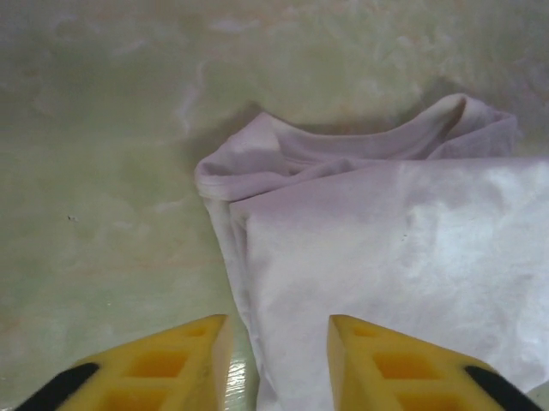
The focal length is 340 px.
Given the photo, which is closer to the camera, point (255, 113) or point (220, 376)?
point (220, 376)

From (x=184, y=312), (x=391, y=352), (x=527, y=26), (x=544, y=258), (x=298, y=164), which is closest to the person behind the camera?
(x=391, y=352)

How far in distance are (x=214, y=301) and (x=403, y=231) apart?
11.6 cm

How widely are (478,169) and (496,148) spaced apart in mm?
96

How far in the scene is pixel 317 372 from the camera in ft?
0.636

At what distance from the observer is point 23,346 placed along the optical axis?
0.498 ft

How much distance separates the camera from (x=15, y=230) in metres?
0.147

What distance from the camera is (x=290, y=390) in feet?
0.627

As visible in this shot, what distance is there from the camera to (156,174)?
0.171 m

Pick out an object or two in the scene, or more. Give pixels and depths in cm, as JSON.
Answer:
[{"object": "white shirt", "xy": [386, 257], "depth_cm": 19.6}]

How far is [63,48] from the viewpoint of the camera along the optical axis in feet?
0.492

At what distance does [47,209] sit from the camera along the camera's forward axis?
0.499 feet

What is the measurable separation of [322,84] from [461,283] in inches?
6.20

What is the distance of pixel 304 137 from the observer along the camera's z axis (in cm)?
20.7

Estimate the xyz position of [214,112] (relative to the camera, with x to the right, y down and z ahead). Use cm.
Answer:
(-3.3, -5.0, 18.2)

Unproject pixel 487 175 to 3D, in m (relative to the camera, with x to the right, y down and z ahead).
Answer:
(0.130, -0.018, 0.204)

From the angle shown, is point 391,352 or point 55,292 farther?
point 55,292

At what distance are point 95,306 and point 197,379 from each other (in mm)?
128
